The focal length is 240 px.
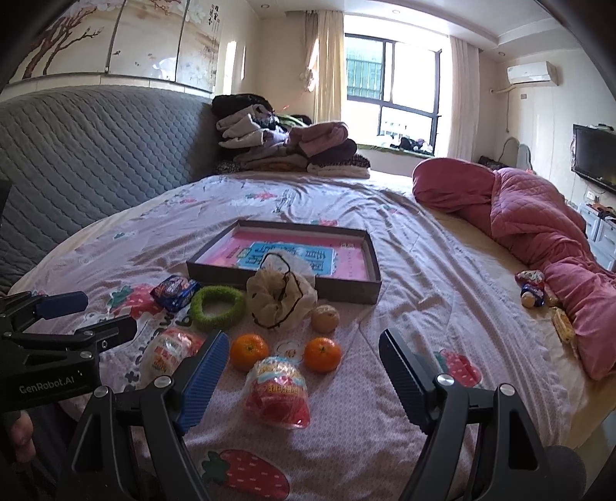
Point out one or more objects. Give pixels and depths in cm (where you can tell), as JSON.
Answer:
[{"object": "blue biscuit pack", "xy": [175, 291], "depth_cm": 28.9}, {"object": "brownish round fruit", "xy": [325, 318], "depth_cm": 26.8}, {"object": "green fuzzy ring", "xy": [218, 307]}, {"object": "black cord", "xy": [281, 299]}, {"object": "white wrapped snack", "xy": [169, 349], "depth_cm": 17.9}, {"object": "red-and-blue wrapped snack", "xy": [278, 391], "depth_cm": 16.1}]

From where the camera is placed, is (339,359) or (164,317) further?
(164,317)

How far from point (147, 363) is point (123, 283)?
235 millimetres

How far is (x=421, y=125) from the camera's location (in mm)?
2848

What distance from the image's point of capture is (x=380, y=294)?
348mm

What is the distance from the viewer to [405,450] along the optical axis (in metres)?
0.146

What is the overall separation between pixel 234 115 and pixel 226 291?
148.7cm

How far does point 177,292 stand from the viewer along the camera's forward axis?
28.9 cm

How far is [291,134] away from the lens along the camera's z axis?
1.325 metres

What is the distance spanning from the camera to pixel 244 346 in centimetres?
22.1

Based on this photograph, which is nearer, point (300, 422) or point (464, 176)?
point (300, 422)

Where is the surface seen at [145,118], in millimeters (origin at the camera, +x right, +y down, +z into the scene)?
(-726, -683, 720)

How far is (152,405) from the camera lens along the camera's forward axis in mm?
55

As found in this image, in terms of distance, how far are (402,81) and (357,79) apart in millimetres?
705

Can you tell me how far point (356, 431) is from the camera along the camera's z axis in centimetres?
16.8

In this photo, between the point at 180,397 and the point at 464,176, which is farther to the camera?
the point at 464,176

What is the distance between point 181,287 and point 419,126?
12.865ft

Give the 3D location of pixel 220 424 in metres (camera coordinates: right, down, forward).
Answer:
(-0.075, 0.135, 0.164)
